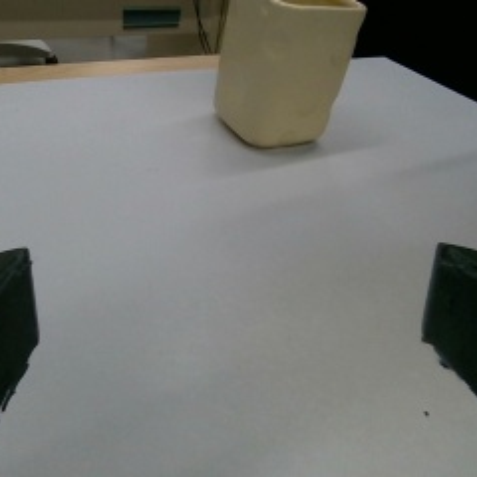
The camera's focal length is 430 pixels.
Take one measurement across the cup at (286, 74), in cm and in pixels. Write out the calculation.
Physical size ≈ 10.0 cm
Endpoints: (217, 74), (344, 74)
Apparent size = 344 - 217 = 127 px
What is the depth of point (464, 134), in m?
0.429
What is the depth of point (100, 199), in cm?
28.4
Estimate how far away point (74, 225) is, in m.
0.262
